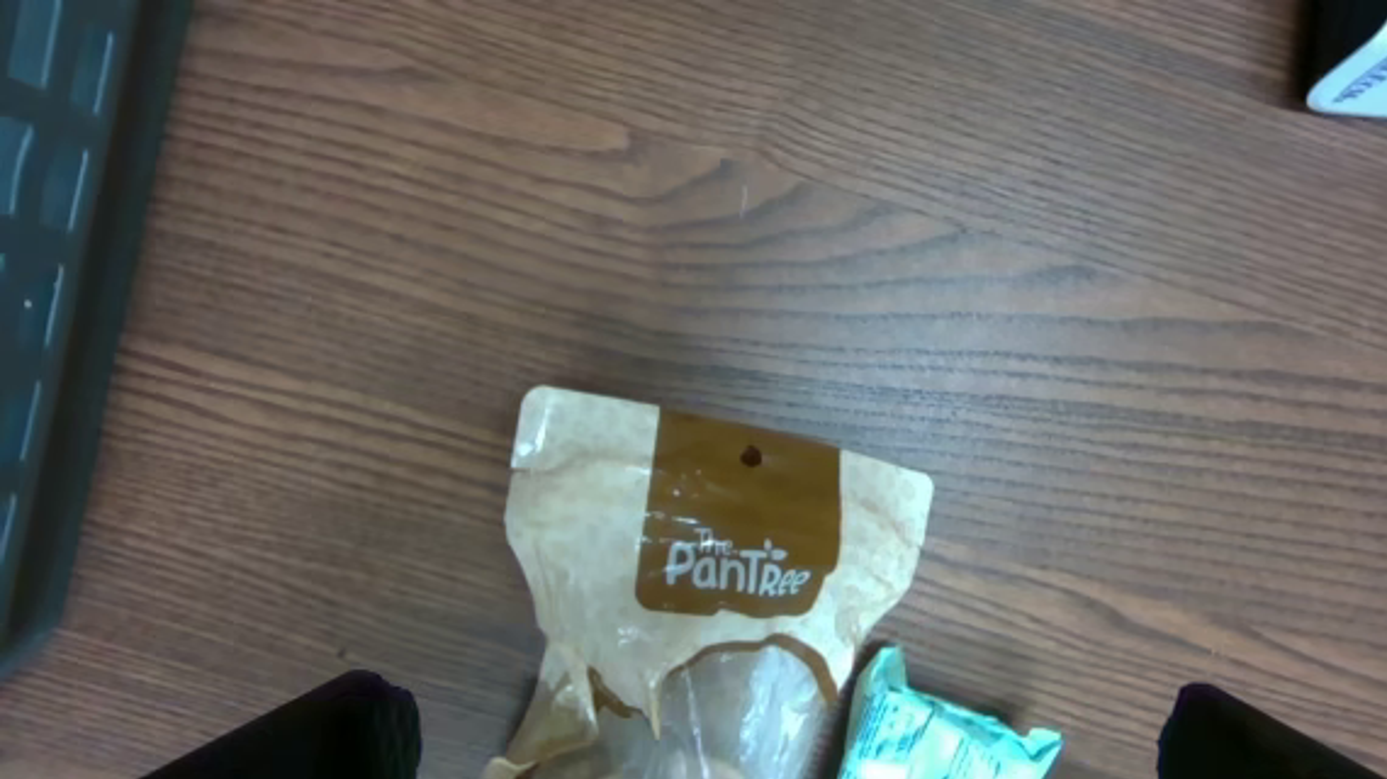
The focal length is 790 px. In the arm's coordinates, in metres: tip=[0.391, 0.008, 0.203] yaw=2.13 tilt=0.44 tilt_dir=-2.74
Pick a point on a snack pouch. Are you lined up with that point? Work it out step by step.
Snack pouch: at (716, 536)
Going straight down, the gripper lands at: (741, 536)
Offset right in the image ≈ -0.008 m
Offset up in the image ≈ 0.000 m
Image right, in the arm's axes = (cos(yaw), sin(yaw)) = (cos(2.13), sin(2.13)) = (-0.531, 0.848)
Image up, in the arm's axes = (-sin(yaw), cos(yaw)) = (-0.848, -0.531)
Move = offset right × image right + offset up × image up = -0.008 × (-0.531, 0.848) + 0.000 × (-0.848, -0.531) = (0.004, -0.007) m
New position = tip + move = (0.391, 0.008) + (0.004, -0.007) = (0.395, 0.001) m
Distance to move = √(0.004² + (-0.007)²) = 0.008 m
Lined up (within 0.02 m)? 0.008 < 0.02, so yes
